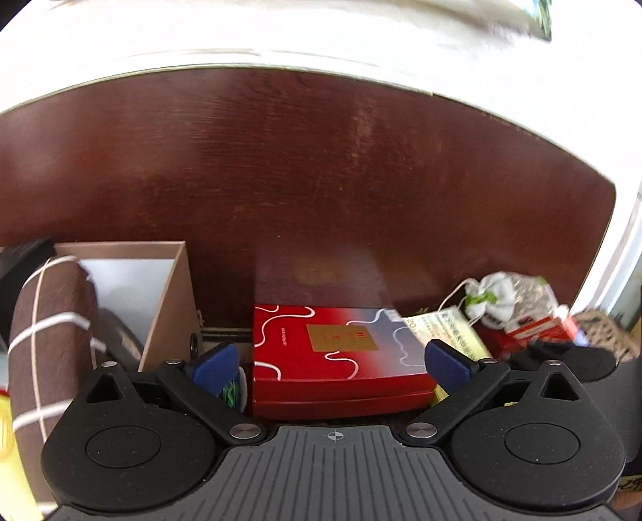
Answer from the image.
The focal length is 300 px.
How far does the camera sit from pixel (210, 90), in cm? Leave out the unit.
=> 16.1
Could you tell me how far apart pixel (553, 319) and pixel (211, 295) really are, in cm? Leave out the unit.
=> 29.4
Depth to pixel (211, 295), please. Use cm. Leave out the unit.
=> 24.2
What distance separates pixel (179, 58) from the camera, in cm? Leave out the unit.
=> 15.5
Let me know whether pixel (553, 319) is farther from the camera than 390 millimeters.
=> No.
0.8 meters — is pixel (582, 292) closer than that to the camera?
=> Yes.
